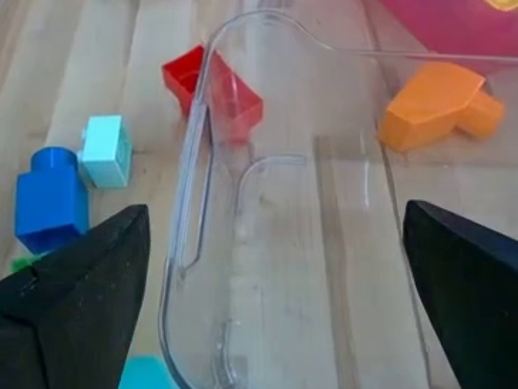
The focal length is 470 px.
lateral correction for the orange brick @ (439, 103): Right
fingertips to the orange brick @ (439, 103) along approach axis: 18.1 cm
